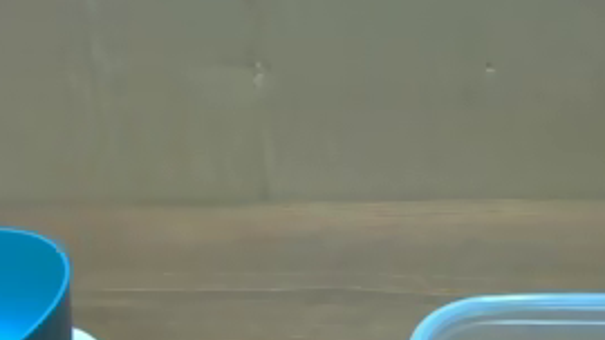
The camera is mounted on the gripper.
The real-world distance between the spot at (319, 30) and the spot at (227, 72) is approximately 87 mm.
The real-world distance between the spot at (444, 32) and the spot at (106, 3) is approximately 281 mm.
The real-world distance between the spot at (252, 25) and the spot at (572, 320) is approximately 375 mm.
From the lens, the spot at (106, 3) is about 626 mm away.
The z-distance from the camera to the spot at (444, 32) is 576 mm.
The estimated depth of the spot at (572, 320) from the camera is 326 mm.
